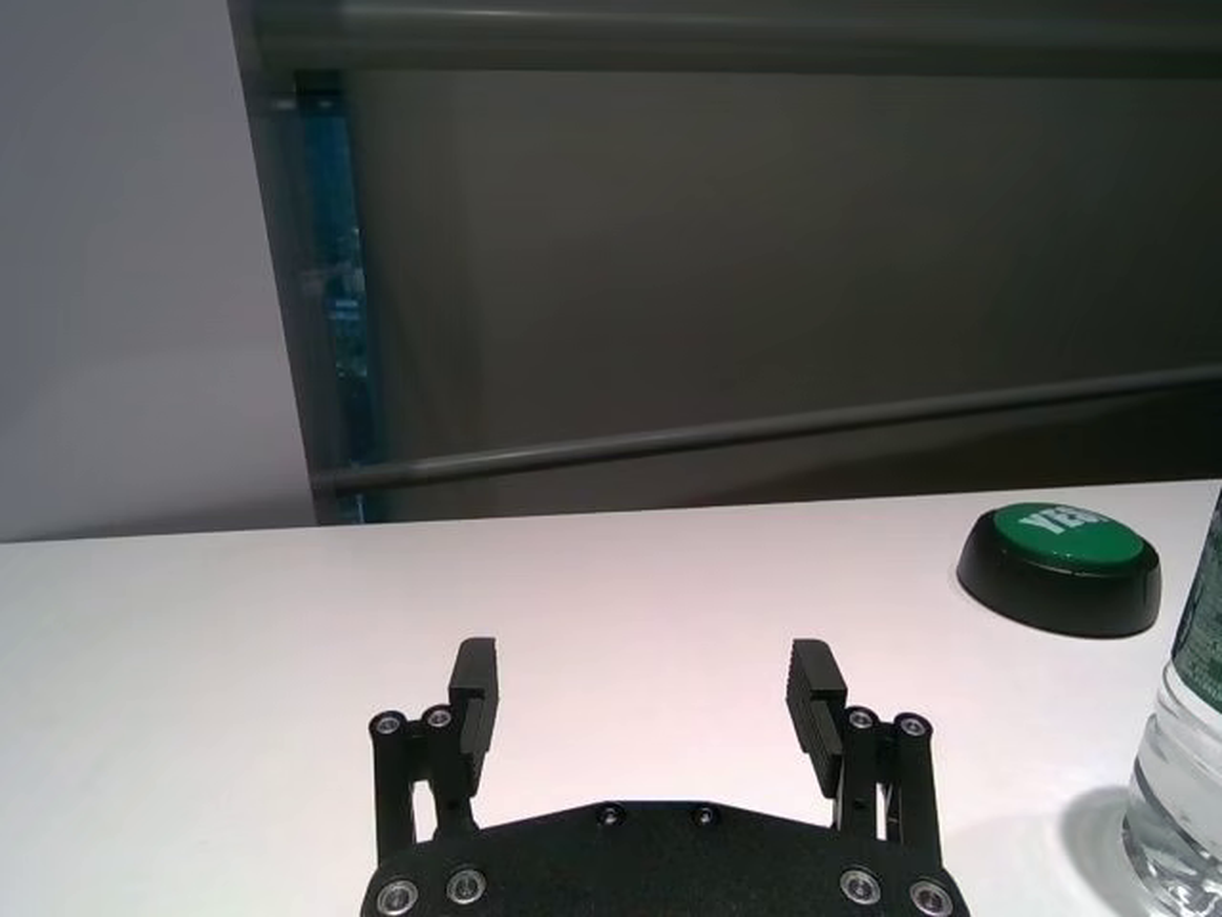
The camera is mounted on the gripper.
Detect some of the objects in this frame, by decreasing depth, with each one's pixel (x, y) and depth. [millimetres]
green button: [1051, 532], 359 mm
clear plastic bottle: [1173, 824], 209 mm

